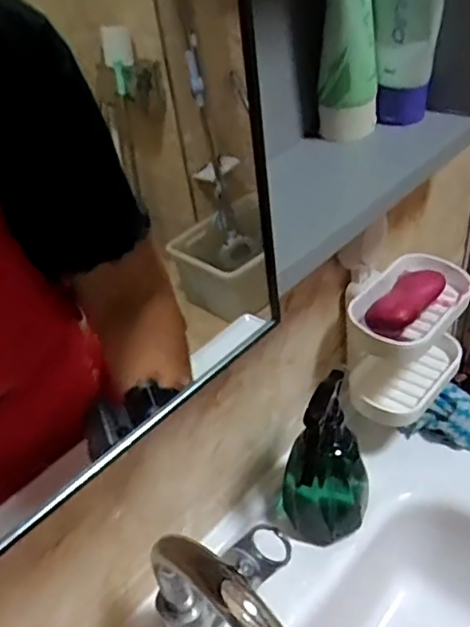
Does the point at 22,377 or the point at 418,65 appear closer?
the point at 418,65

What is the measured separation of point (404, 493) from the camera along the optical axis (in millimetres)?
599

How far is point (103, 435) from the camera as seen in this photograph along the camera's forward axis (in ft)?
1.779

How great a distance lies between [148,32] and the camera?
1.524 metres

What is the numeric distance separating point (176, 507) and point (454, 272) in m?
0.346

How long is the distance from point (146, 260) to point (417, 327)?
0.866 ft

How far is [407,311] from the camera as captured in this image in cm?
53.2

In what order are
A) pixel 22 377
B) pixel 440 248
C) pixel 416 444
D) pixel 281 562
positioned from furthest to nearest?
pixel 440 248
pixel 416 444
pixel 22 377
pixel 281 562

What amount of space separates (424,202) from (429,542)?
358mm

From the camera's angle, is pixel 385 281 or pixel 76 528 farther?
pixel 385 281

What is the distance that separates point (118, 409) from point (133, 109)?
4.152 ft

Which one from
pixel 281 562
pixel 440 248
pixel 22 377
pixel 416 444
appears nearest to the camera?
pixel 281 562

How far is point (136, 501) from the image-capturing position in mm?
467

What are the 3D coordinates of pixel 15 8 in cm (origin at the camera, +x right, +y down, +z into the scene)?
(-16.2, -22.2, 48.5)

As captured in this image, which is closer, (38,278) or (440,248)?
(38,278)

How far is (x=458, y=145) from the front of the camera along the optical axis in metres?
0.435

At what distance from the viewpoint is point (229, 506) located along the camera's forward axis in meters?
0.575

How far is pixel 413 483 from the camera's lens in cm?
60.7

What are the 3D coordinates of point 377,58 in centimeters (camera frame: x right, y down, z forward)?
(9.6, -16.8, 42.2)

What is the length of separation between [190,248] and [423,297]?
4.185 feet

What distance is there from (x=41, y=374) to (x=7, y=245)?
0.123m

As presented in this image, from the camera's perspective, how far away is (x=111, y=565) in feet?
1.531

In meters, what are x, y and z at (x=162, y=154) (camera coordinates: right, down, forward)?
(-0.201, -0.437, 1.767)
